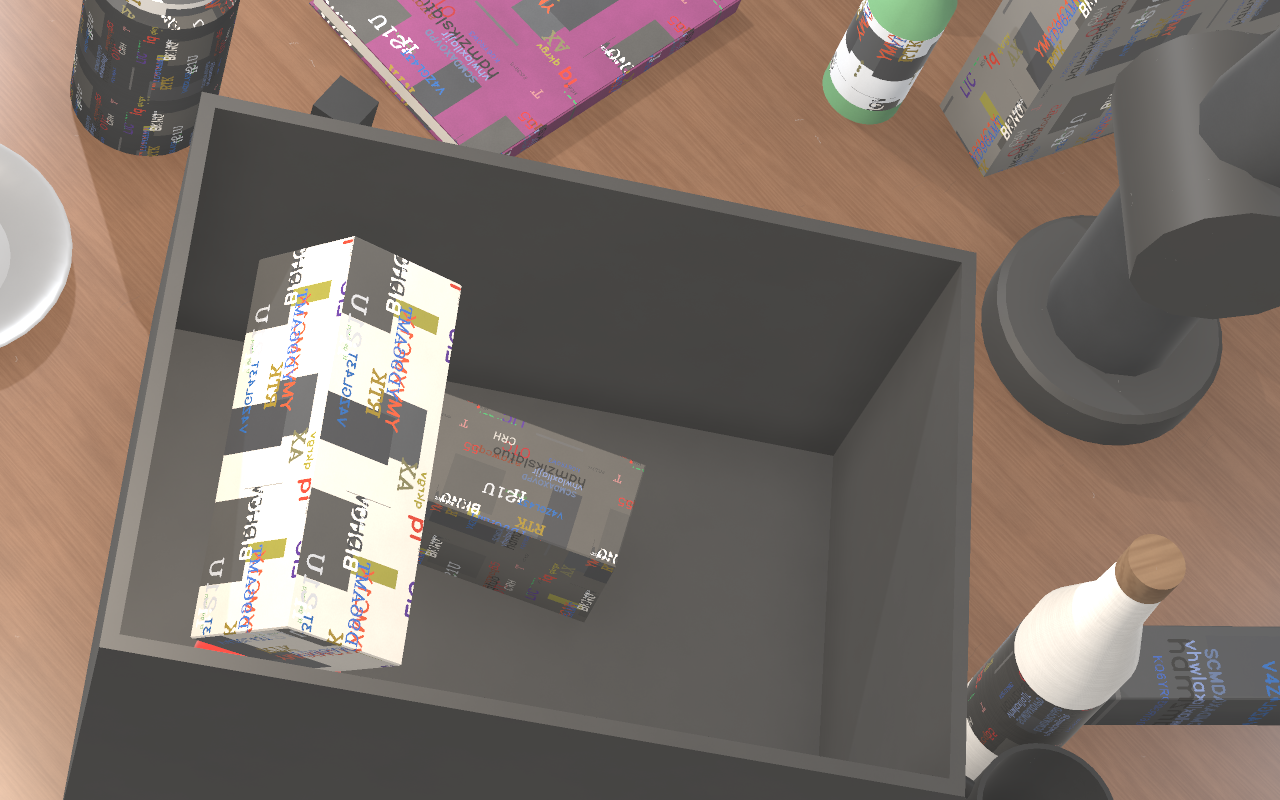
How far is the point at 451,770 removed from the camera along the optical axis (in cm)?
137.8

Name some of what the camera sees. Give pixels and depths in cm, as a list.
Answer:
- box (328,459): 139.5 cm

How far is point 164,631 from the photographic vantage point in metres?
1.53

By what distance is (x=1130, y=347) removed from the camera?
1698mm

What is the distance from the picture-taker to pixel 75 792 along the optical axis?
4.716 ft

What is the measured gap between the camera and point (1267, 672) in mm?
1649

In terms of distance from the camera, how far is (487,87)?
173.6cm

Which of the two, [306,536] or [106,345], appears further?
[106,345]

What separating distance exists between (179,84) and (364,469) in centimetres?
31.0

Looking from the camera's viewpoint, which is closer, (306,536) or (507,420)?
(306,536)

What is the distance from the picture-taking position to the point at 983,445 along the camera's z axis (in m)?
1.72

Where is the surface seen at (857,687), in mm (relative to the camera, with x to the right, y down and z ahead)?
(114, 151, 1545)

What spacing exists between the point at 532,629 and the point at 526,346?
0.15 metres

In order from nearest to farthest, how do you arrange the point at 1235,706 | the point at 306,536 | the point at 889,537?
the point at 306,536
the point at 889,537
the point at 1235,706

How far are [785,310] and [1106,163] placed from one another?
37.3 centimetres

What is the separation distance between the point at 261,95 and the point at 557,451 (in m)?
0.31

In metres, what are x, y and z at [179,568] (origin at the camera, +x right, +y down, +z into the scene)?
(-0.243, 0.089, 1.553)

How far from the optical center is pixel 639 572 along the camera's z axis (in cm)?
162.1
